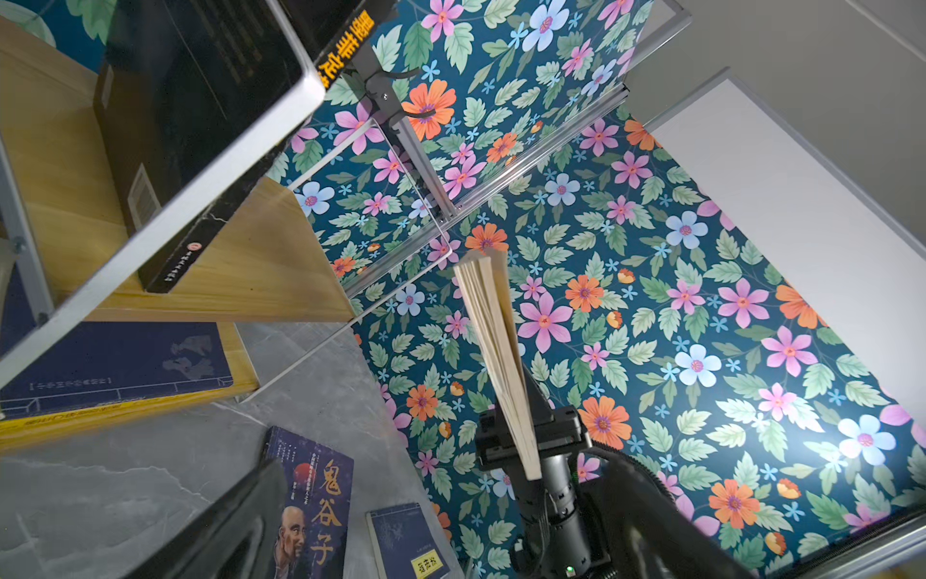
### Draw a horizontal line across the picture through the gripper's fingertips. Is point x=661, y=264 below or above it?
above

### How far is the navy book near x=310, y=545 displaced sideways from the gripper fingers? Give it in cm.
16.7 cm left

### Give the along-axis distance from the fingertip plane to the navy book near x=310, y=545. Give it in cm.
around 17.4 cm

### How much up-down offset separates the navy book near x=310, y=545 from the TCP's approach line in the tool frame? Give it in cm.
36.7 cm down

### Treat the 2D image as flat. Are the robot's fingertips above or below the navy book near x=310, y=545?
above

